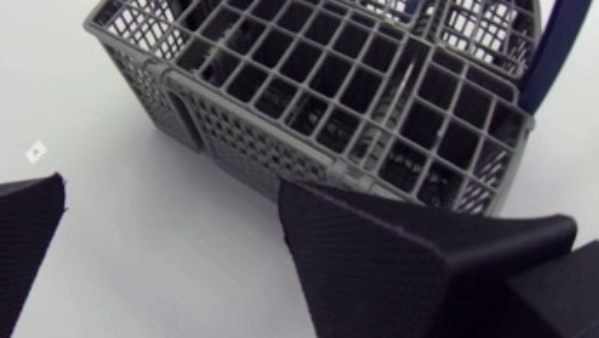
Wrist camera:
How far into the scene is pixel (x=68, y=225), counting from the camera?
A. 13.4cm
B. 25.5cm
B. 25.5cm
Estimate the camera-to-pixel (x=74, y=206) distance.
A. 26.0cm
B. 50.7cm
A. 26.0cm
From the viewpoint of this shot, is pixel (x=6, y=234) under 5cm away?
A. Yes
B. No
B. No
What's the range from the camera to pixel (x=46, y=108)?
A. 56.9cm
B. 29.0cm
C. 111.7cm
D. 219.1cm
B. 29.0cm
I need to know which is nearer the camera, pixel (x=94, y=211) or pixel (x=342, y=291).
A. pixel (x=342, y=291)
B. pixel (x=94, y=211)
A. pixel (x=342, y=291)
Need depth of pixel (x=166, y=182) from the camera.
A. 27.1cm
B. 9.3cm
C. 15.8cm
A. 27.1cm
